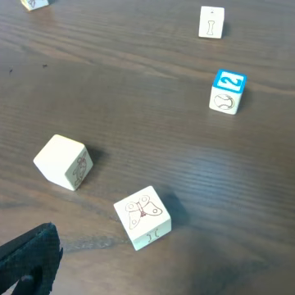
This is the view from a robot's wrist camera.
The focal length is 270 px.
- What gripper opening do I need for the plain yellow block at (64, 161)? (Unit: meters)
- From the image, the width of the plain yellow block at (64, 161) is estimated at 0.040 m.
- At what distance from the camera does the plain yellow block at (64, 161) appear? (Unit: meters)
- Looking through the camera, the plain yellow block at (64, 161) is about 0.201 m away.
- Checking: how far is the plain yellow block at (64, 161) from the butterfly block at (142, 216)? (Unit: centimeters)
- The segment joining the plain yellow block at (64, 161) and the butterfly block at (142, 216) has a length of 7.5 cm.
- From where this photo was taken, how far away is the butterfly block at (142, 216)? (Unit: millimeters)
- From where the picture was taken, the butterfly block at (142, 216) is about 181 mm away.
